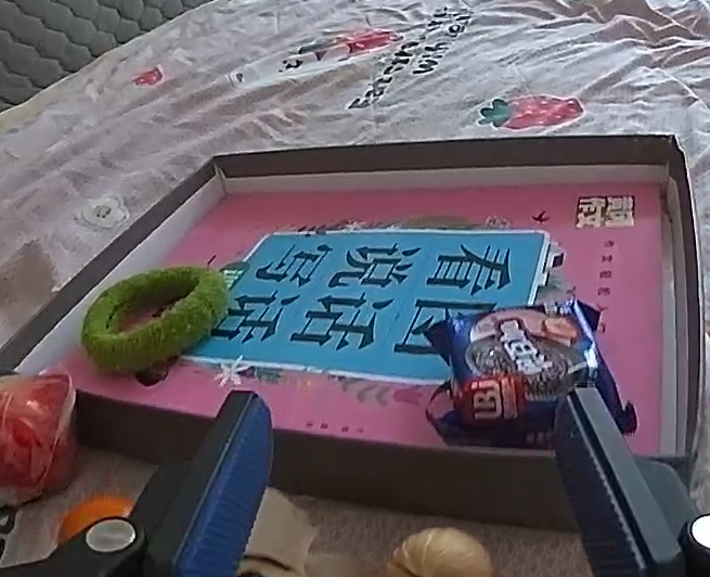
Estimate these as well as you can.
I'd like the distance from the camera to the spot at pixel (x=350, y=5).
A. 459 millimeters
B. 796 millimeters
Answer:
B. 796 millimeters
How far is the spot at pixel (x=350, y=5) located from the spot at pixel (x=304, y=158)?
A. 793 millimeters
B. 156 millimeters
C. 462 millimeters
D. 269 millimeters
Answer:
C. 462 millimeters
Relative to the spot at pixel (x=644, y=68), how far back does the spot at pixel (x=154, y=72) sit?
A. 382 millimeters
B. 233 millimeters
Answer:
B. 233 millimeters
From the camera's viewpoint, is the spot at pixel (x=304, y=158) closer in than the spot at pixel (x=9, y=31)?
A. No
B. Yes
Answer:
B. Yes
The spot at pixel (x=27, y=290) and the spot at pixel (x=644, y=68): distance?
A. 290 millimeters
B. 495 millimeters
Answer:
B. 495 millimeters
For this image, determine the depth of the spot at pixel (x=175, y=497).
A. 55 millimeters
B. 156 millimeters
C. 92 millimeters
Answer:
C. 92 millimeters
